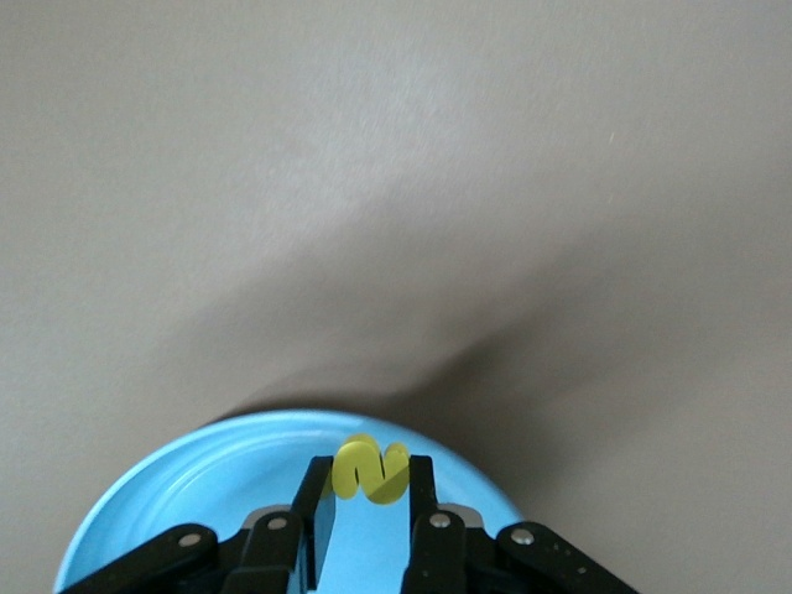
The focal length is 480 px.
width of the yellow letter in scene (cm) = 2.4
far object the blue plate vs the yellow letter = blue plate
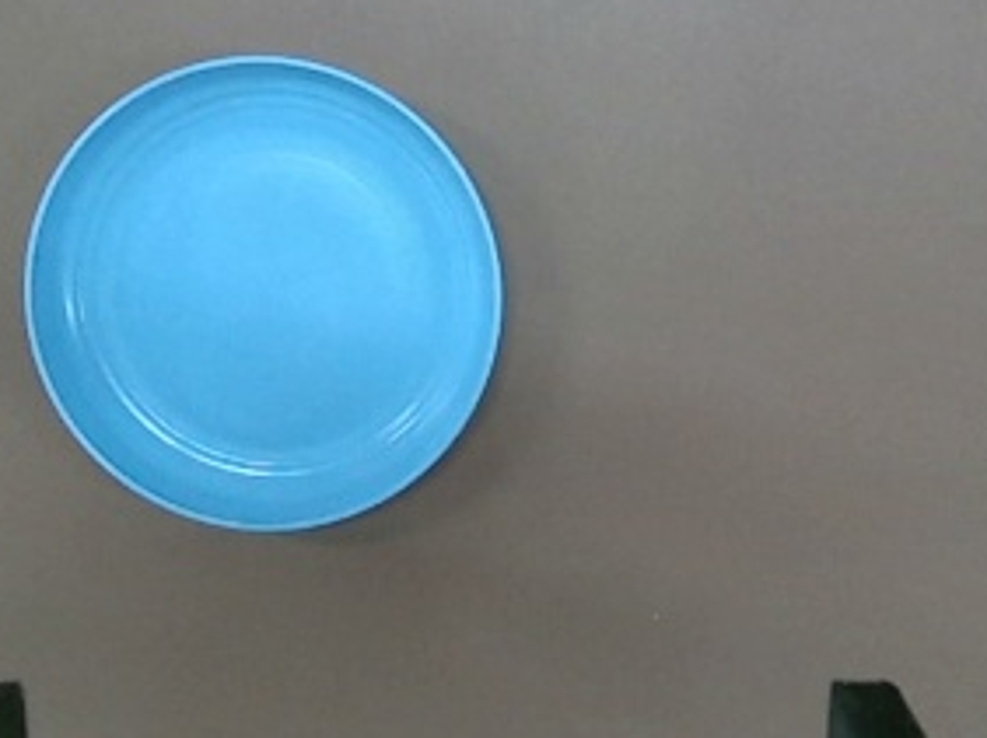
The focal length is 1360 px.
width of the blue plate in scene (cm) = 19.9
